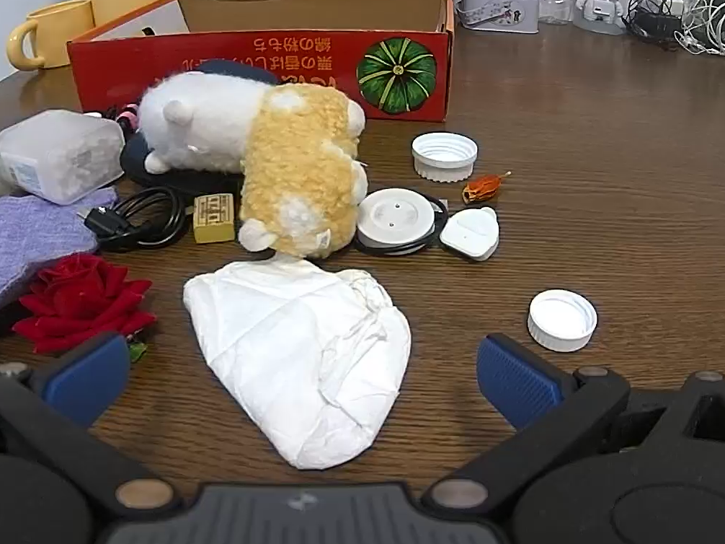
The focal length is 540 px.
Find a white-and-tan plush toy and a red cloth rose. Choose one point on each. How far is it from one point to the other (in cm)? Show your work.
White-and-tan plush toy: at (305, 182), depth ~ 23.5 cm
Red cloth rose: at (85, 296), depth ~ 20.1 cm
Gap in the image plane ~ 10.0 cm
Depth gap = 23.5 - 20.1 = 3.4 cm
Total distance = sqrt(gap in the image plane**2 + depth gap**2) = sqrt(10.0**2 + 3.4**2) = 10.6 cm
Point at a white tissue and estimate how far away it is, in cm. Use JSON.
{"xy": [309, 348], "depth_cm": 19.9}
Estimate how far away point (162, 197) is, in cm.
29.9
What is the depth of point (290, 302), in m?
0.221
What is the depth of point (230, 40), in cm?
39.7
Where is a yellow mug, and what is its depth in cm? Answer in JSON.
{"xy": [52, 26], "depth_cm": 62.3}
